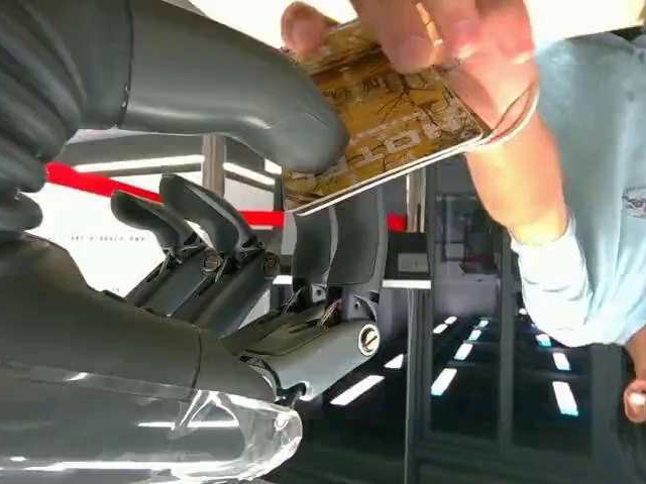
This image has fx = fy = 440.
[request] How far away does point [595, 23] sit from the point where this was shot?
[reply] Approximately 0.44 m.
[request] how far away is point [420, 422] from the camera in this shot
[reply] Looks like 3.30 m.
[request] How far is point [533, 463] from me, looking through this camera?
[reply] Roughly 2.82 m.
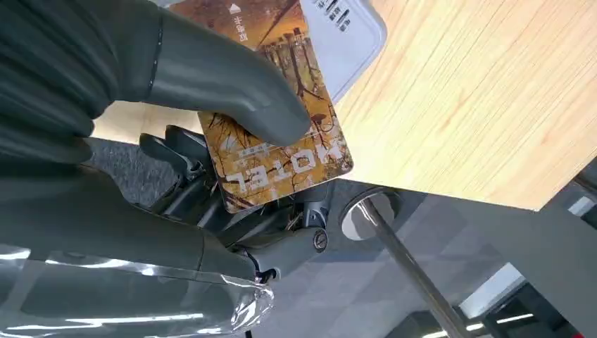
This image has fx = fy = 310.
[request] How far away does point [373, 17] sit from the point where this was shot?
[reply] Approximately 0.14 m.
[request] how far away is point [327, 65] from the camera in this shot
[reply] Looks like 0.15 m.
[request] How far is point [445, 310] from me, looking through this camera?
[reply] Roughly 1.12 m.
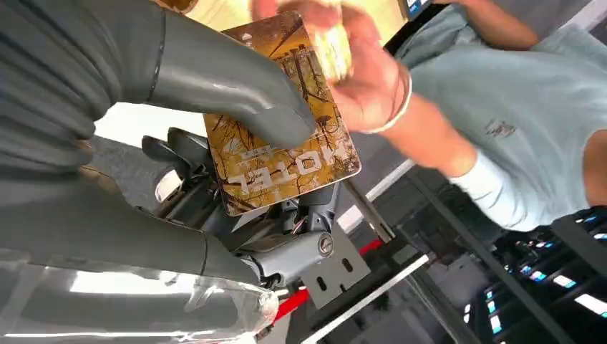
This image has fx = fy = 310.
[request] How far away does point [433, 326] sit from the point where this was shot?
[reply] Approximately 3.16 m.
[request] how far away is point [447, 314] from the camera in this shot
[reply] Looks like 2.72 m.
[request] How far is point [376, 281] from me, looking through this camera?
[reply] Roughly 0.90 m.
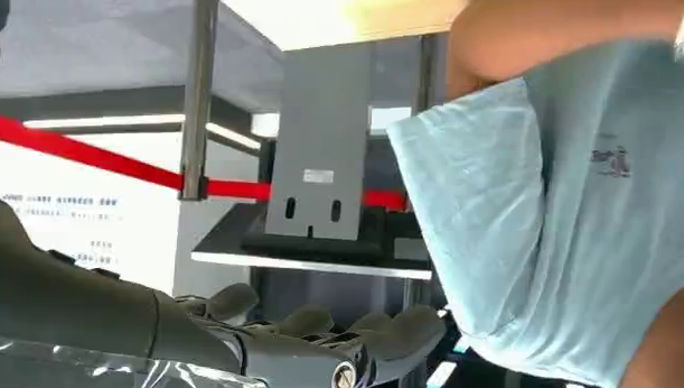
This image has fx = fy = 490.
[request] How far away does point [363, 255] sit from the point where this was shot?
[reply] Approximately 1.01 m.
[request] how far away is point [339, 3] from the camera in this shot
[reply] Looks like 0.49 m.
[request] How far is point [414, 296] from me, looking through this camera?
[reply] Roughly 3.21 m.
